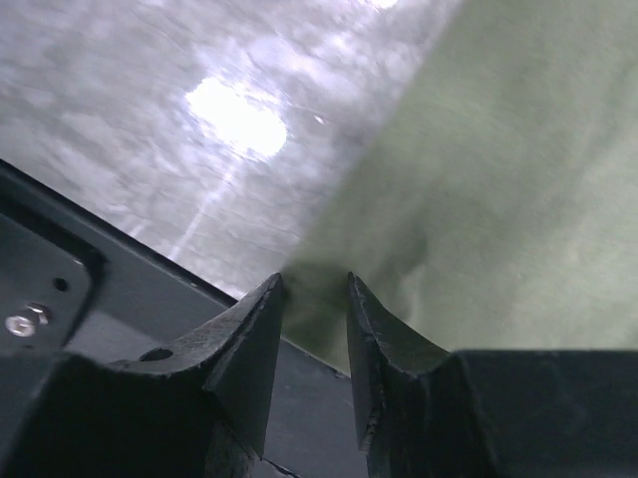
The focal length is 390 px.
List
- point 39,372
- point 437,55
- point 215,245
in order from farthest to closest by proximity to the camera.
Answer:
point 215,245 > point 437,55 > point 39,372

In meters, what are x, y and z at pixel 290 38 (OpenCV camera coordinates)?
(-0.012, -0.065, 0.128)

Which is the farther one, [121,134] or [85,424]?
[121,134]

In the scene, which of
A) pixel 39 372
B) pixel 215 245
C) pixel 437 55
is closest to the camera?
pixel 39 372

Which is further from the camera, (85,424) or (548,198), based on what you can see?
(548,198)

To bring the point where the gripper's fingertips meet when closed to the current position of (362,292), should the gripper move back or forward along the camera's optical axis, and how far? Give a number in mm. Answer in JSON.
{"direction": "back", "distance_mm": 24}

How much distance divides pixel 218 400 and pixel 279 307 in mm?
81

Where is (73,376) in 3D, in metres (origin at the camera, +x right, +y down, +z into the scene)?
(-0.024, 0.013, 0.037)

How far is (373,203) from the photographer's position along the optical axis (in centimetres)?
14.6

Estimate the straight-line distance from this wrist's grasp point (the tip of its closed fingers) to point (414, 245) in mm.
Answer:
42

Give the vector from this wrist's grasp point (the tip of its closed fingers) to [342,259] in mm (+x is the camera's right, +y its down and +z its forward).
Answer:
(11, -10, 6)

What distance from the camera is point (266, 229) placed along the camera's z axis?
153 mm

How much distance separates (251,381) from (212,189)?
0.078 meters

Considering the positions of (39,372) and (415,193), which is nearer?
(39,372)

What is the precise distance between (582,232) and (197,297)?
0.153 meters

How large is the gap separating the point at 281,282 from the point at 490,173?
0.289ft

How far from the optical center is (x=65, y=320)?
16.2cm

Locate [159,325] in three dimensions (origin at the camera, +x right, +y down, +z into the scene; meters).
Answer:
(-0.073, 0.038, 0.170)

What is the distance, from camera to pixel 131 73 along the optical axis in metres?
0.135

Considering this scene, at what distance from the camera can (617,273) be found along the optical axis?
0.149 metres

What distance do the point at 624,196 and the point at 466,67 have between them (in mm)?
74

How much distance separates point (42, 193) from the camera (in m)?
0.153

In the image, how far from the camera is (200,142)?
0.467ft

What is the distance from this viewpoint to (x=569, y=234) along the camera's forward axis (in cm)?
14.5

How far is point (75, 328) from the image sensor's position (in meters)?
0.169

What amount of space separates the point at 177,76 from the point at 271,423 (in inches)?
6.09

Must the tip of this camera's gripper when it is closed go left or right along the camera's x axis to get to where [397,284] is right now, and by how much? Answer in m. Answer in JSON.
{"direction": "right", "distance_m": 0.033}
